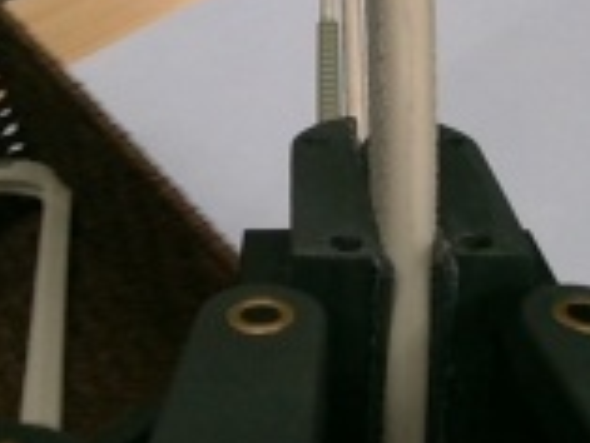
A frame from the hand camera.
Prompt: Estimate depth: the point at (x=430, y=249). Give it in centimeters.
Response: About 8.4 cm.

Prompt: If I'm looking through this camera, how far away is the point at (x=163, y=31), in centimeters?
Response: About 47.0 cm.

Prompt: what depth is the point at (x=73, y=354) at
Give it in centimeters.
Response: Somewhere near 34.8 cm.

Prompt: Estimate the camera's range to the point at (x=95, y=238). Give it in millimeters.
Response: It's roughly 370 mm from the lens.

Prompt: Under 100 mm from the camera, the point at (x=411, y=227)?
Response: Yes.

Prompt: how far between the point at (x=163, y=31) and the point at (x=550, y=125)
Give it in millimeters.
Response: approx 226 mm

